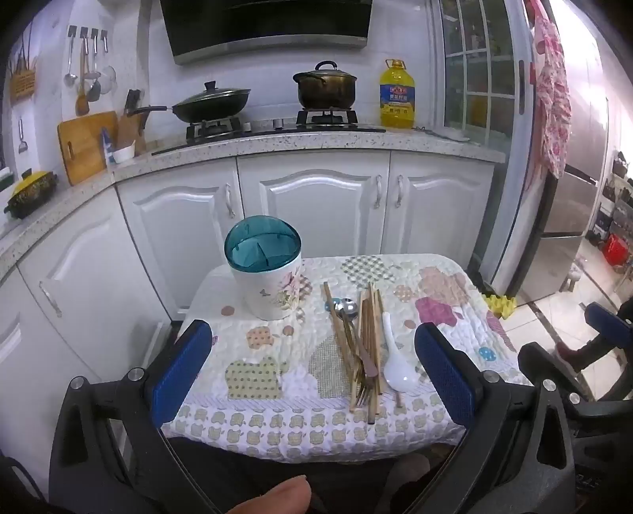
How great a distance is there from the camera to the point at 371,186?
0.707 m

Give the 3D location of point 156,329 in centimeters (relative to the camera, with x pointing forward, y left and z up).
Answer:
(83.9, 65.3, -29.7)

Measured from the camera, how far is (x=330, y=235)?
79.4cm

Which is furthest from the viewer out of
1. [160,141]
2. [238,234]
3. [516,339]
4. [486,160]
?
[160,141]

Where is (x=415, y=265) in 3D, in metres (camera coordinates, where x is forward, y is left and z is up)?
(0.520, -0.232, -0.016)

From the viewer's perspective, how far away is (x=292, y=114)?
1039 millimetres

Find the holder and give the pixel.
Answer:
[264, 267]

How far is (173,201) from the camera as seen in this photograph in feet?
2.188

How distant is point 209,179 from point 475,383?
74.0 cm

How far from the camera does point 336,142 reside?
60.3 centimetres

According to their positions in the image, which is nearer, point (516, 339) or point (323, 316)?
point (323, 316)

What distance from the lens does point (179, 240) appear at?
0.749 meters

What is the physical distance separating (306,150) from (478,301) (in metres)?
0.568

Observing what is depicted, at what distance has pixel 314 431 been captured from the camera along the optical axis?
0.797 feet

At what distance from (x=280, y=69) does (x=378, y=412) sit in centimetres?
129.7

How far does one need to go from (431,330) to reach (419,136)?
28.62 inches

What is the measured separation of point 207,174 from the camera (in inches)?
25.08

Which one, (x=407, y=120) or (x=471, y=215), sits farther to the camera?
(x=407, y=120)
